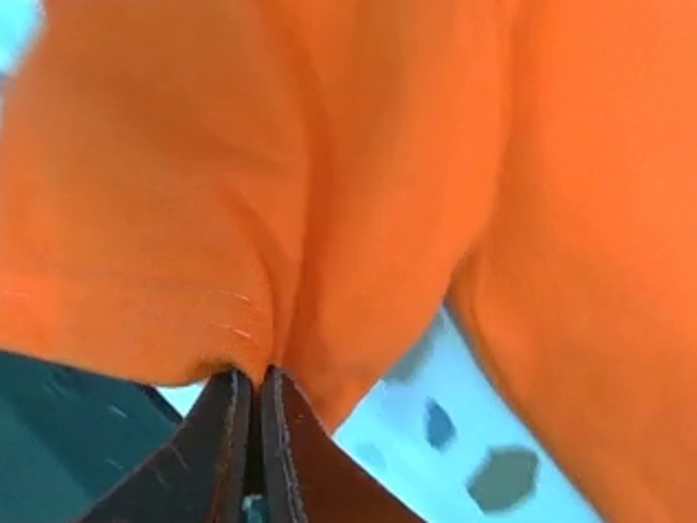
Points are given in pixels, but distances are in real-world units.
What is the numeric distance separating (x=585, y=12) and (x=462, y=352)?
7.9cm

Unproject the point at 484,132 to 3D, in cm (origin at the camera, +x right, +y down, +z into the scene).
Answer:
(2.7, -2.6, 17.8)

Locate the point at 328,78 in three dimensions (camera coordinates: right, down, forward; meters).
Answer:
(-0.004, -0.035, 0.169)

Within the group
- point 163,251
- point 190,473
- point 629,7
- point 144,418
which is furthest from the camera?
point 144,418

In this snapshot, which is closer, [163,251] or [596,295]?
[163,251]

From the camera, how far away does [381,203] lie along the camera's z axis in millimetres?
171

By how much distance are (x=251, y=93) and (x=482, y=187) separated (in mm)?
51

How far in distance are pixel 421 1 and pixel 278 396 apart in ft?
0.285

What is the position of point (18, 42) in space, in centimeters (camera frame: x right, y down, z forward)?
(-7.6, -5.1, 19.5)

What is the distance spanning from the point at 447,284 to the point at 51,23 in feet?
0.320

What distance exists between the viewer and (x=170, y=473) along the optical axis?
9.5 centimetres

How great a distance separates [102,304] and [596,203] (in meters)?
0.108

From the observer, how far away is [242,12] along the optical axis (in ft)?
0.539

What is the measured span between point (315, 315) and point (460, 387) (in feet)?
0.178

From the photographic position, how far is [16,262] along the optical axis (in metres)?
0.169

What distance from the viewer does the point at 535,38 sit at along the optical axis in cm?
18.6

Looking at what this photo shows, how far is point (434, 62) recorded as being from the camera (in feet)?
0.565

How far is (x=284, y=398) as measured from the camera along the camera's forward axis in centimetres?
12.5

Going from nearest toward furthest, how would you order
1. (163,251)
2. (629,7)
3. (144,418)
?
1. (163,251)
2. (629,7)
3. (144,418)

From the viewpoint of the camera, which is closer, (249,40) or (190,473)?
(190,473)

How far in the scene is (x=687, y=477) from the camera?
206 mm

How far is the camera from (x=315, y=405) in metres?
0.169

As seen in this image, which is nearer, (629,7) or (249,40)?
(249,40)
